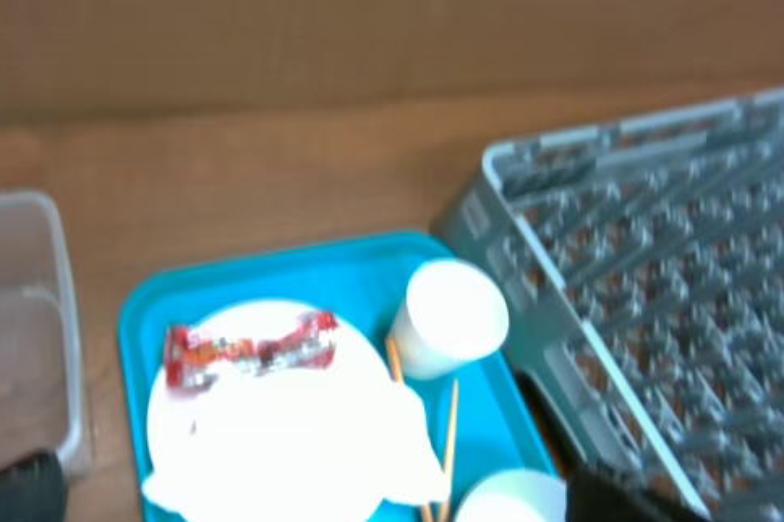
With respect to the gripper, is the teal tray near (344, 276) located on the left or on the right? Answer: right
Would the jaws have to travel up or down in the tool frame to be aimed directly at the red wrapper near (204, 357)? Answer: down
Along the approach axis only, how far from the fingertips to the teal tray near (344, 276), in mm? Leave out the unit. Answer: 363
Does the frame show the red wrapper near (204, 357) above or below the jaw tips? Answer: above
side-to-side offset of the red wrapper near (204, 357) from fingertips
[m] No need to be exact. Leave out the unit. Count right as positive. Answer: -0.08
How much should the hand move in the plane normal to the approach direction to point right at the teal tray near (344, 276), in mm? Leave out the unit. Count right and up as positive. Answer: [23, -124]
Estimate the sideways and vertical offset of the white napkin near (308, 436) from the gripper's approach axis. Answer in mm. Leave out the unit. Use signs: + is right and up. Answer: [-7, -187]
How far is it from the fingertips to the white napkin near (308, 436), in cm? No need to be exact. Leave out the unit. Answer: 29
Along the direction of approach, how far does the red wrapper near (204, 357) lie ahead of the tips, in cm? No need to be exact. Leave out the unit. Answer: 24
